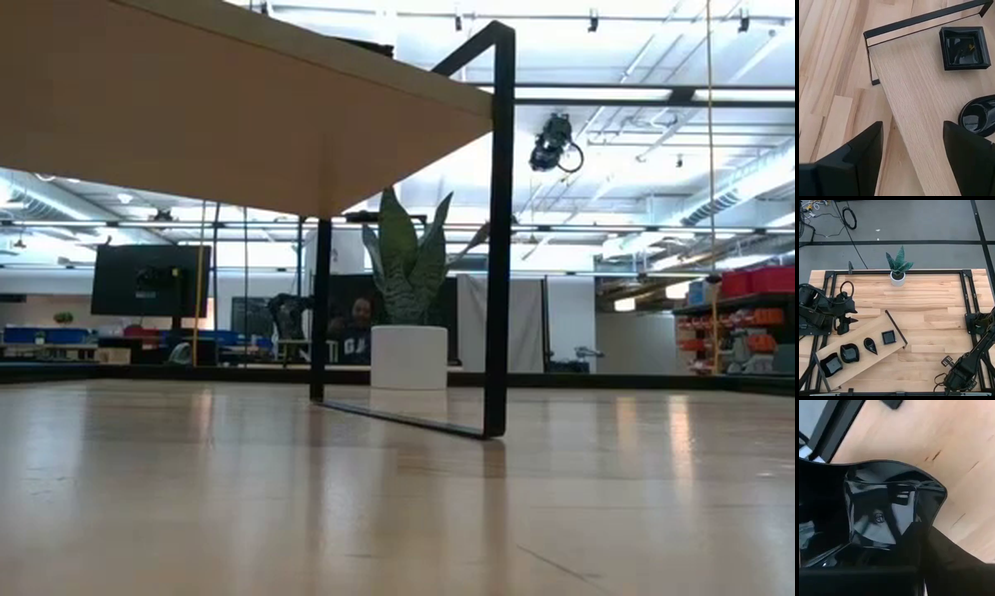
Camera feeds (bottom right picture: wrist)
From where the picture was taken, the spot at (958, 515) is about 11.3cm away.
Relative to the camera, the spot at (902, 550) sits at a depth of 6.8cm.
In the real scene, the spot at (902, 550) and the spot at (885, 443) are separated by 7.0cm, point to point.
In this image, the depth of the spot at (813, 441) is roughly 12.2cm.
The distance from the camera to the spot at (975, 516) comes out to 11.0cm.
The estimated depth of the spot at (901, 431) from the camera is 10.5cm.
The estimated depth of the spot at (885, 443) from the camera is 11.1cm.
